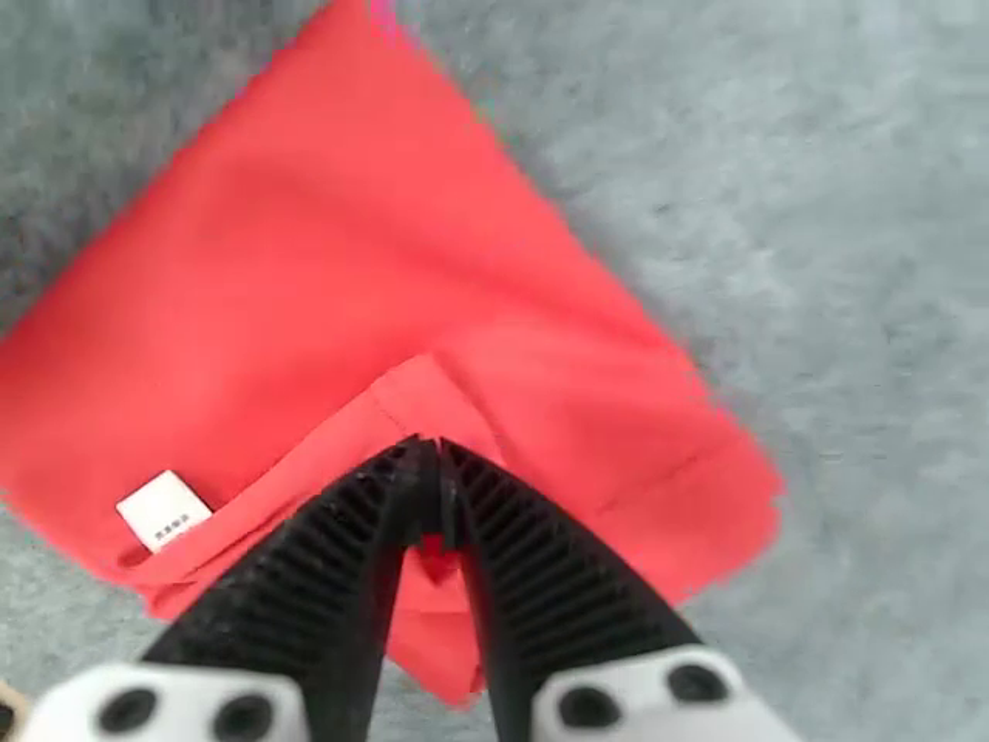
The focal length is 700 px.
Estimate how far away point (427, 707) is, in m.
0.237
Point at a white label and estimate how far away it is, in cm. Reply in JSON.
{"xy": [159, 510], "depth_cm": 19.2}
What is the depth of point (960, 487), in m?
0.223
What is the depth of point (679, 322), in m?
0.198
